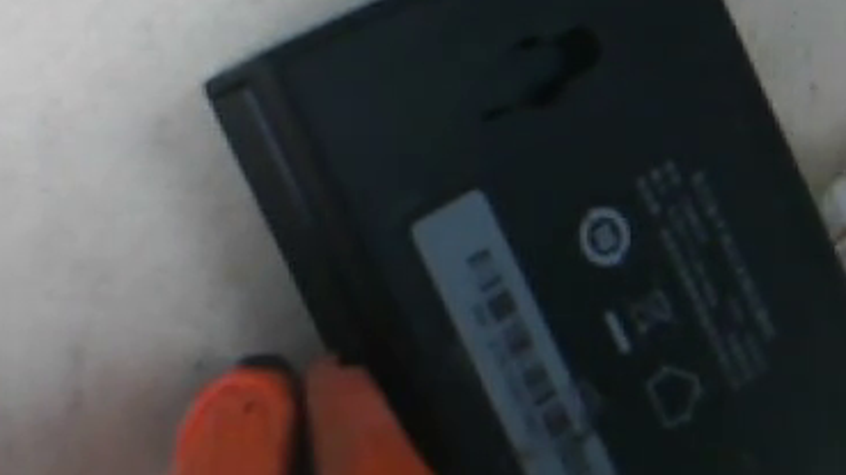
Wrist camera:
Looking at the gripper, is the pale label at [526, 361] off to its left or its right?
That's right.

